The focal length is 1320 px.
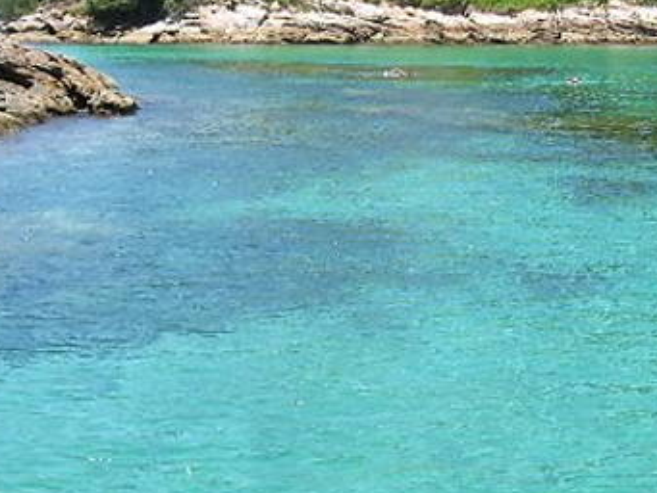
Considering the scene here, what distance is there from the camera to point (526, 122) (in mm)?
36606

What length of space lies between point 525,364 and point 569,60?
53.2 meters

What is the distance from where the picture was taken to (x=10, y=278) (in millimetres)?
18053

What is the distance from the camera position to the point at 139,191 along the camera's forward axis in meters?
25.5

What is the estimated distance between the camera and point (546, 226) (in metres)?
21.0

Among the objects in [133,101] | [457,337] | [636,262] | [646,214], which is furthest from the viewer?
[133,101]

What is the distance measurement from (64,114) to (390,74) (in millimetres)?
18682

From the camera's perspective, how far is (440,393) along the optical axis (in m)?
12.8

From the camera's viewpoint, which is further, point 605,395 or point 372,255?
point 372,255

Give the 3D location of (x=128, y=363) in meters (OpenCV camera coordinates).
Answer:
(-2.08, 1.22, 14.08)

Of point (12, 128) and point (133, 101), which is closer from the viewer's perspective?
point (12, 128)

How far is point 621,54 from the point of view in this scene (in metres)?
68.7

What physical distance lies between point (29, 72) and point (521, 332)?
1118 inches

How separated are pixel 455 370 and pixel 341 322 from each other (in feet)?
7.22

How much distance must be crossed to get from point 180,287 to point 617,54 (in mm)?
55297

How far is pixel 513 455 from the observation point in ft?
36.6

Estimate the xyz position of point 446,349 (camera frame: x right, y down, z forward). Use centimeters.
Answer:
(127, 112, 1426)

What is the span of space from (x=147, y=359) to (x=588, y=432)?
4969 mm

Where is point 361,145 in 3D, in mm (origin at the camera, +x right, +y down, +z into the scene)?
(800, -2459, 32102)

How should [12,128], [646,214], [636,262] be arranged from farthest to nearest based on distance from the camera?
1. [12,128]
2. [646,214]
3. [636,262]

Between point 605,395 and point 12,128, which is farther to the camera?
point 12,128

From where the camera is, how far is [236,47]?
80343 mm

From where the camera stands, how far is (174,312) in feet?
52.7
